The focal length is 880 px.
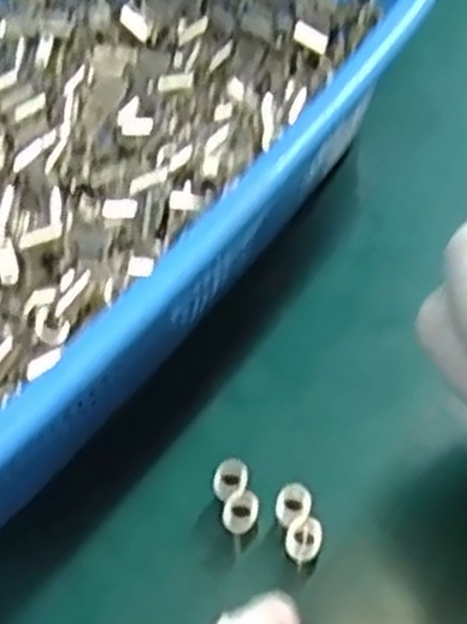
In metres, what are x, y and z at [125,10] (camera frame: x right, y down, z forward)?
(-0.046, -0.128, 0.371)

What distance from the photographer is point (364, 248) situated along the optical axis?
31.5 cm

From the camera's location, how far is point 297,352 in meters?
0.297

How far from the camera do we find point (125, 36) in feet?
1.221

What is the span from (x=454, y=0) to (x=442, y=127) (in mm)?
84

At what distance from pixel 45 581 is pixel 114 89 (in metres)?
0.197

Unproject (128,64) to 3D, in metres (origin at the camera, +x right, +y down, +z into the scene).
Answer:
(-0.044, -0.104, 0.368)

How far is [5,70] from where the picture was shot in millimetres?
354

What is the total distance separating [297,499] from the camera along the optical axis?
0.837 feet

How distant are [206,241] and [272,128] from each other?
0.241 ft

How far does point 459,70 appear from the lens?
382 millimetres

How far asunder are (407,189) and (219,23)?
0.107 meters

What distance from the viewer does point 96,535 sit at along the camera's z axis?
265mm

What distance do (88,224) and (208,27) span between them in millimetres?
123

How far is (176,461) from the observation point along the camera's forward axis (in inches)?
10.98

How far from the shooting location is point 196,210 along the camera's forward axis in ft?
0.928

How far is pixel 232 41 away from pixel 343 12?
50 millimetres

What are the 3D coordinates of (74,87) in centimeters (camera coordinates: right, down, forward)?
(-6.3, -8.9, 34.7)
